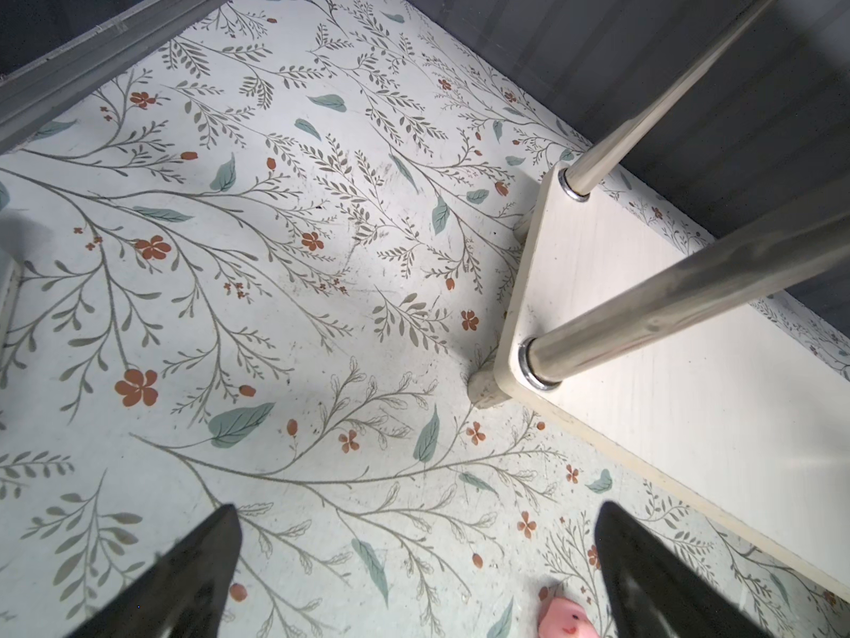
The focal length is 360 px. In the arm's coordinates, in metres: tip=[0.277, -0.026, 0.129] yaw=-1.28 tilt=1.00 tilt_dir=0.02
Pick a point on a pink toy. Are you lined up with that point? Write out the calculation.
Pink toy: pixel (563, 615)
Where the gripper would land if lowered vertically: (329, 523)
Error right in the image ≈ 0.135 m
Error up in the image ≈ -0.045 m
Image right, in the arm's axes = (cos(yaw), sin(yaw)) = (cos(-1.28), sin(-1.28)) = (0.287, -0.958)
Image up, in the arm's axes = (-sin(yaw), cos(yaw)) = (0.958, 0.287)
Move = error right × image right + error up × image up = 0.135 × (0.287, -0.958) + (-0.045) × (0.958, 0.287) = (-0.004, -0.142) m
Goal = tip + move = (0.277, -0.026) + (-0.004, -0.142) = (0.273, -0.168) m
Length of the move = √((-0.004)² + (-0.142)²) = 0.142 m
Lined up (within 0.02 m)? 0.142 ≥ 0.02, so no
